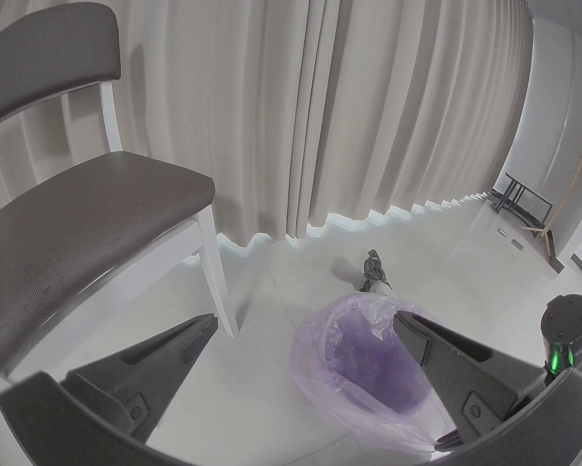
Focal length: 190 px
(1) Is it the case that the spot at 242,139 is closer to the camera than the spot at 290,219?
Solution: Yep.
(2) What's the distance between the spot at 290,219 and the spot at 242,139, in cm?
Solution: Estimated: 34.4 cm.
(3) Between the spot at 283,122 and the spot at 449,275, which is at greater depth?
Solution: The farther one is the spot at 449,275.
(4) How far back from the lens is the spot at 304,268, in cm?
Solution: 71.4 cm.
